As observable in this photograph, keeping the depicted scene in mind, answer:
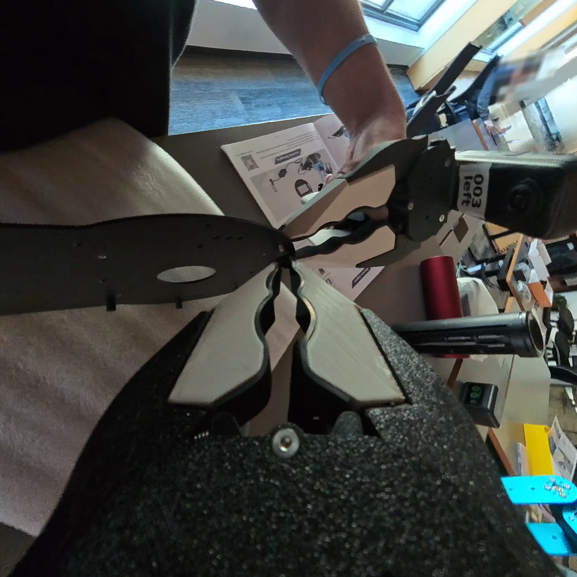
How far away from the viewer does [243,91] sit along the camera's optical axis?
71.67 inches

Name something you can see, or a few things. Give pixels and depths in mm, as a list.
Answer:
- open booklet (281, 162): 368 mm
- thin black plate (125, 259): 125 mm

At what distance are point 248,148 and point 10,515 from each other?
41.0 centimetres

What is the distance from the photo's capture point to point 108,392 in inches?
7.79

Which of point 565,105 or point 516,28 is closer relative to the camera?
point 516,28

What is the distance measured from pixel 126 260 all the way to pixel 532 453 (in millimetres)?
2156

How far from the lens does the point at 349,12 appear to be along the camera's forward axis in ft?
0.74

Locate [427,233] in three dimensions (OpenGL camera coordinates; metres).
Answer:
(0.120, 0.047, -0.209)

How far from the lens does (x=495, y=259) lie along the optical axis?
3307mm

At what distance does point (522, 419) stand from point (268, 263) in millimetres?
2106

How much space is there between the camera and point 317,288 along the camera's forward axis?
0.11 m

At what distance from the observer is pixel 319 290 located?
107mm

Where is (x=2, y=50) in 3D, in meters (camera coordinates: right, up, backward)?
(-0.176, 0.146, -0.149)

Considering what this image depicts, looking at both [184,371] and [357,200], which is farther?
[357,200]

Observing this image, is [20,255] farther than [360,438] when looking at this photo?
Yes

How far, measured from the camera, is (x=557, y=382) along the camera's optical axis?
12.554 ft

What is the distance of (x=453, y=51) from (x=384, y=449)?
17.031 ft

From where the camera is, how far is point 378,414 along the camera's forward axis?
0.199 ft
